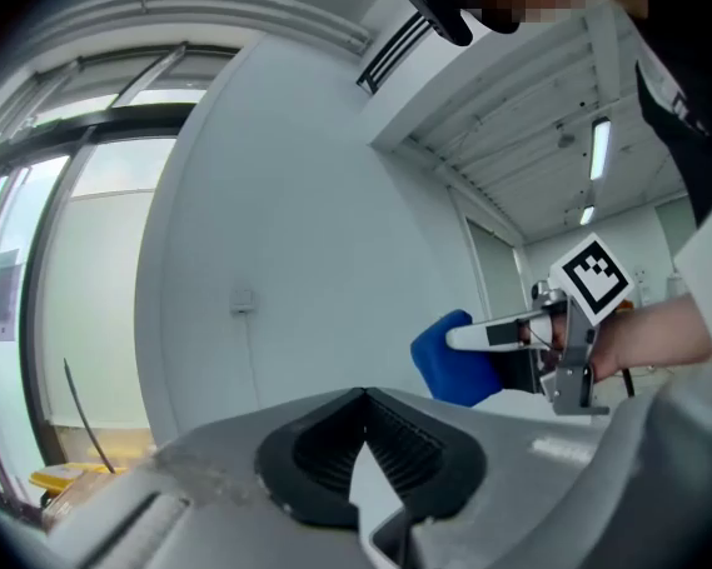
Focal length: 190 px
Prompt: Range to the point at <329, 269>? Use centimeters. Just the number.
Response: 80.3

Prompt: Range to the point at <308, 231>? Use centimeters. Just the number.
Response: 79.1

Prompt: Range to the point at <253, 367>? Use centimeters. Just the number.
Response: 55.6

